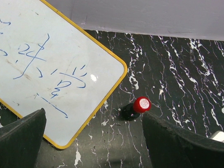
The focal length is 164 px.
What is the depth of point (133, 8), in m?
0.46
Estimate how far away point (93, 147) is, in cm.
36.3
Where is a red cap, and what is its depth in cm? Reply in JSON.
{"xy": [144, 103], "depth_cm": 35.1}
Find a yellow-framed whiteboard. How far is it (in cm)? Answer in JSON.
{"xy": [40, 64], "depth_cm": 31.2}
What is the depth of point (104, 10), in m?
0.45
